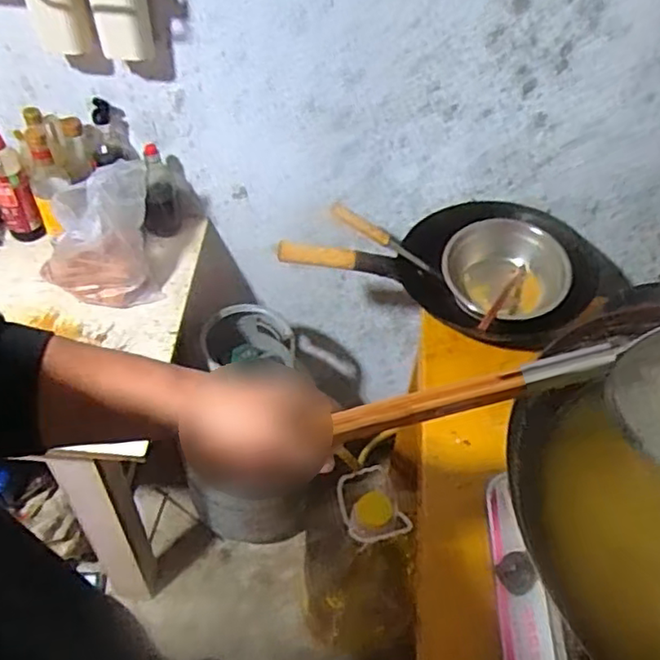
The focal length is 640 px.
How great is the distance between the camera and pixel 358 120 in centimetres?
114.1

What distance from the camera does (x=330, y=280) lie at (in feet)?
4.777

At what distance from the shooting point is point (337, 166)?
121.6cm

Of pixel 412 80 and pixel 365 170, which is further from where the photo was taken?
pixel 365 170

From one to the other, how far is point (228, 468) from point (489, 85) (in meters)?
0.822

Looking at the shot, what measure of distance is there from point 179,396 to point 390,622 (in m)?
1.136

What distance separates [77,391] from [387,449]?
1239mm

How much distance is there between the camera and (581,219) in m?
1.249

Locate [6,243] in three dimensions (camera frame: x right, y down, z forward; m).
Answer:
(-0.623, -0.166, 1.235)

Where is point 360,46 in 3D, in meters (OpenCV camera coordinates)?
(0.049, -0.456, 1.036)

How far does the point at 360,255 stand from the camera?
111.7cm

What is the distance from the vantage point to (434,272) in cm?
114.5

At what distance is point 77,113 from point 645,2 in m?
0.953

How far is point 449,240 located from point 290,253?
0.328m

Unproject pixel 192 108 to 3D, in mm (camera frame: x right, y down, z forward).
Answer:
(-248, -401, 1162)

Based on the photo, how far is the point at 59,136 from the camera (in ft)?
3.908

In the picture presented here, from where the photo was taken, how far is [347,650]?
151.2cm

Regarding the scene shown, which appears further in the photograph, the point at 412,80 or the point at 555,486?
the point at 412,80

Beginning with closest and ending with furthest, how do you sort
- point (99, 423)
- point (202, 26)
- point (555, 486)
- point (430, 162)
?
point (99, 423) < point (555, 486) < point (202, 26) < point (430, 162)

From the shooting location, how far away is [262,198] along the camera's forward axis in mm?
1292

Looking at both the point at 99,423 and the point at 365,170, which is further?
the point at 365,170

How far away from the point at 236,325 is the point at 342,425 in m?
0.847

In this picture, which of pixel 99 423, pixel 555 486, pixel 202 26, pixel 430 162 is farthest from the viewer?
pixel 430 162
